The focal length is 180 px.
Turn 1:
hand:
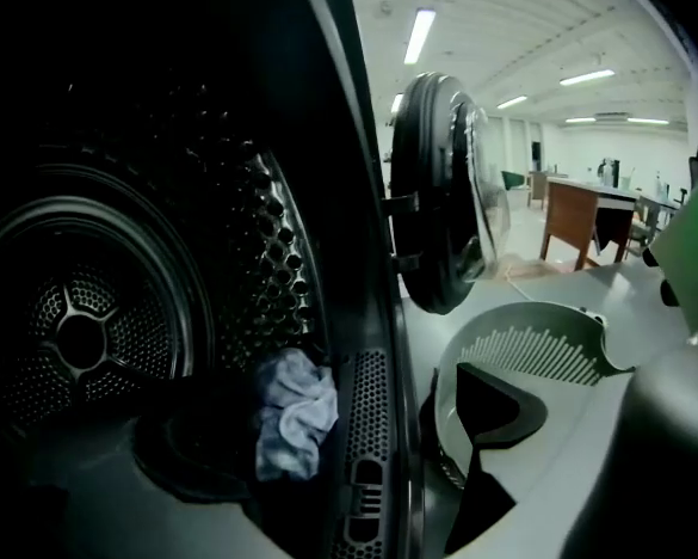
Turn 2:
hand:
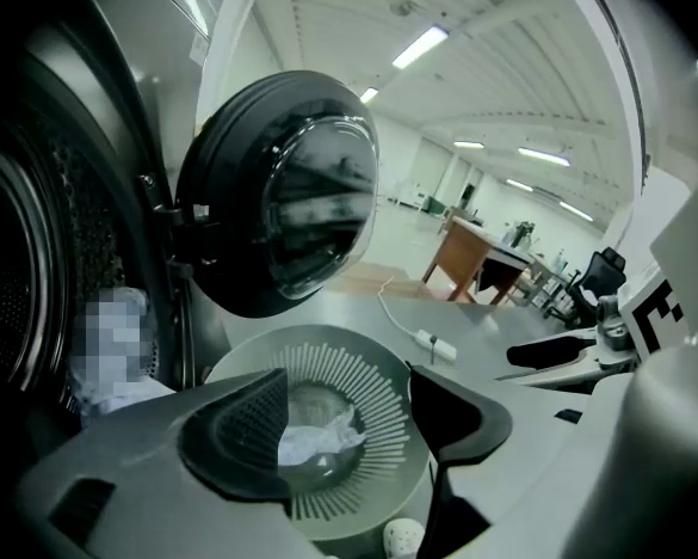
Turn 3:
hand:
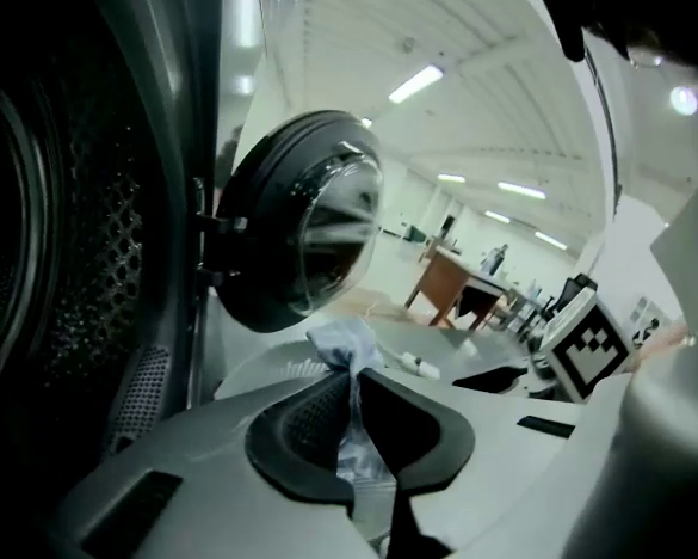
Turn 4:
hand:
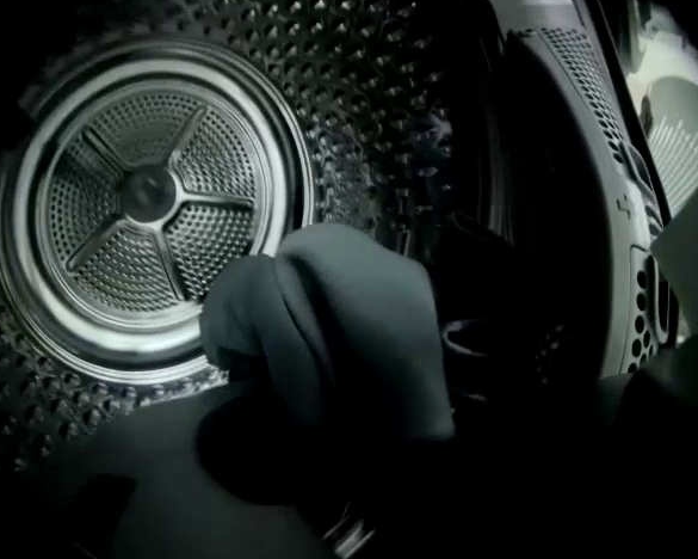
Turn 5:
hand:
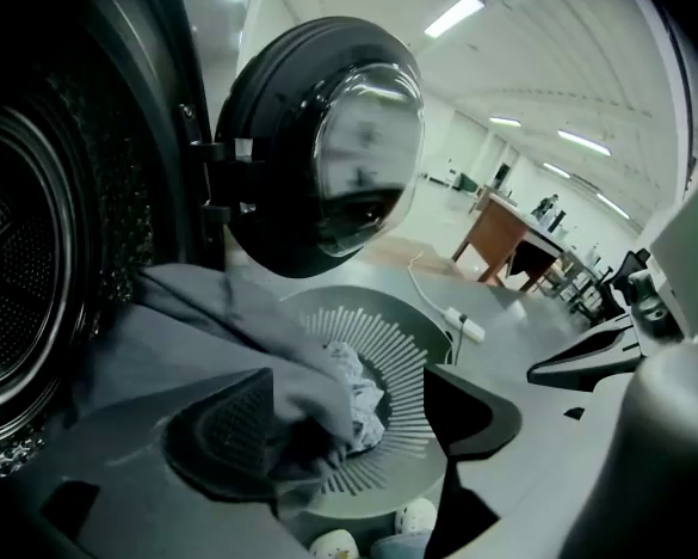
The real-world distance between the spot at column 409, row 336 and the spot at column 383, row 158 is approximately 33 centimetres.
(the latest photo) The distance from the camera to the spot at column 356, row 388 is 41 centimetres.
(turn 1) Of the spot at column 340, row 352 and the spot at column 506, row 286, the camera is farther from the spot at column 506, row 286.
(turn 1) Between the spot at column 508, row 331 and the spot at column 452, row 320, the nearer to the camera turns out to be the spot at column 508, row 331.
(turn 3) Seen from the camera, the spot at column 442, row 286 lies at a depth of 119 centimetres.
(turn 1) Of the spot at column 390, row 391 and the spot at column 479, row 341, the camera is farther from the spot at column 479, row 341.
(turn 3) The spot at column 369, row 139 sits 27 centimetres from the camera.
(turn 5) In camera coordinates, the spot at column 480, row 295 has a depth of 88 centimetres.
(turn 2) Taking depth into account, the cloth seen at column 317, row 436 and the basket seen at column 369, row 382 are 18 centimetres apart.
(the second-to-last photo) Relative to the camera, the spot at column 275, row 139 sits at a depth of 27 centimetres.
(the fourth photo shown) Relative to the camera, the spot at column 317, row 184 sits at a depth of 34 centimetres.
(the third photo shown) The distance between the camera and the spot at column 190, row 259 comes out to 16 centimetres.
